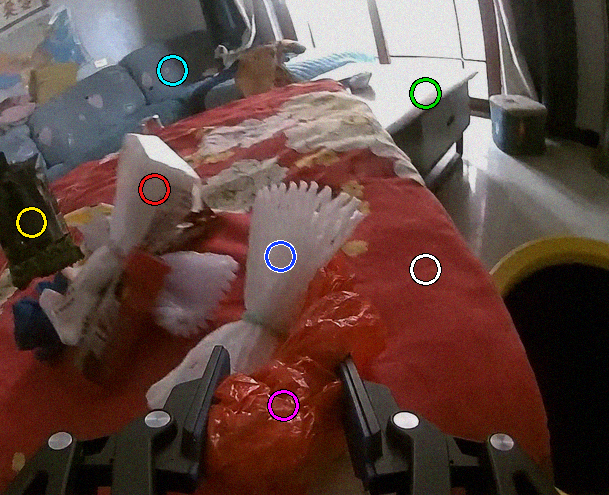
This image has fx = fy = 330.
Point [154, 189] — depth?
Looks like 7.6 inches.
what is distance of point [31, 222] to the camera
Roughly 5.5 inches.
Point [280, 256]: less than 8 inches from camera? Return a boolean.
true
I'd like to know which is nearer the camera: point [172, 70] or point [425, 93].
Point [425, 93] is nearer the lens.
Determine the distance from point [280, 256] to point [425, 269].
Roughly 3.7 inches.
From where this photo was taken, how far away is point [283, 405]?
Depth: 3.5 inches.
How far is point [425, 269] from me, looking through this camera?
Roughly 7.6 inches.
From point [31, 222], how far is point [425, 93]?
Roughly 44.7 inches in a straight line.
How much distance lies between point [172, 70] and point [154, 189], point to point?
About 111.9 inches.
